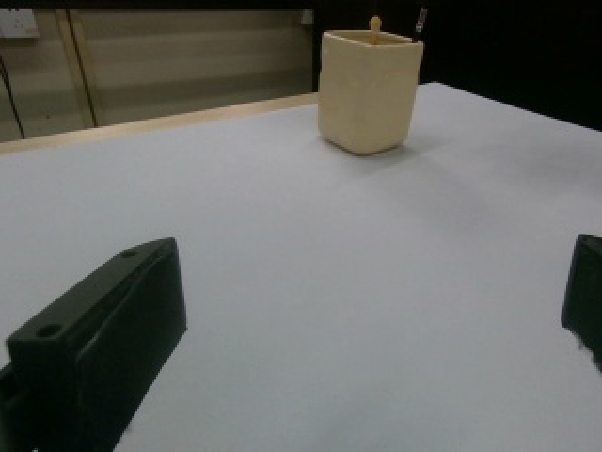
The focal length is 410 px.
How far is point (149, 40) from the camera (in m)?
1.38
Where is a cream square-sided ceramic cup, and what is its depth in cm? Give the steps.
Pixel: (369, 70)
Edge pixels: (364, 154), (372, 45)
Span in the image = √((372 - 364)² + (154 - 45)²) = 109 px
Real span ≈ 10.4 cm
Distance from the camera = focal length × real span / span in the image = 410 × 10.4 / 109 = 39.1 cm
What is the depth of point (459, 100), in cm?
64.4
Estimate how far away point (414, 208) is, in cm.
34.6
